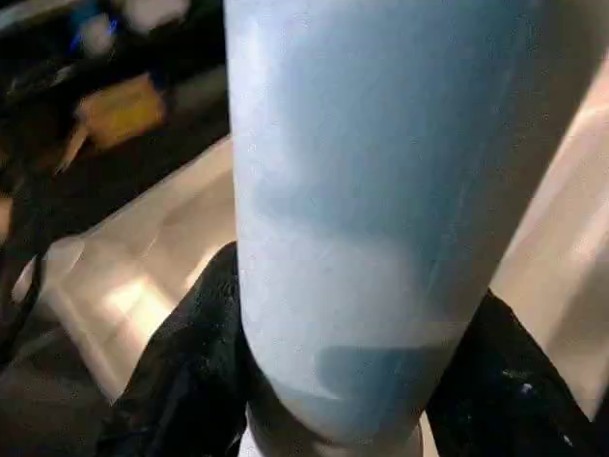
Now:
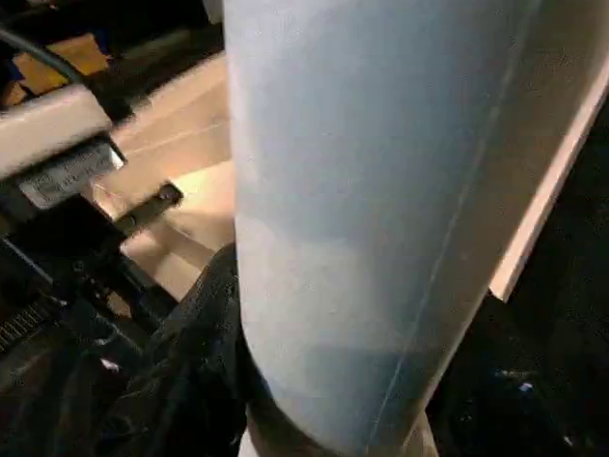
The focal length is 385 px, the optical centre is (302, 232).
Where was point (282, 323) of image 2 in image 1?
moved
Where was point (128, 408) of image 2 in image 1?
on the gripper
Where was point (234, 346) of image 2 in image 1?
on the gripper
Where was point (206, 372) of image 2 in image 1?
on the gripper
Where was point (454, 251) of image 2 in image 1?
on the gripper
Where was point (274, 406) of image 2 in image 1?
on the gripper
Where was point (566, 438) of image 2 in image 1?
on the gripper
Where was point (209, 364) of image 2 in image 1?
on the gripper
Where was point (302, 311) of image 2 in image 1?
moved
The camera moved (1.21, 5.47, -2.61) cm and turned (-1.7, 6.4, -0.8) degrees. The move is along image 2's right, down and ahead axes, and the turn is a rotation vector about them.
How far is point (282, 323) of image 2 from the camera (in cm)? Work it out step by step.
In image 1: it moved, so can't triangulate
Depth by eye ≈ 6.2 cm
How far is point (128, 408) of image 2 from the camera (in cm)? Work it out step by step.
In image 1: it moves with the camera, so can't triangulate
Depth by eye ≈ 5.4 cm
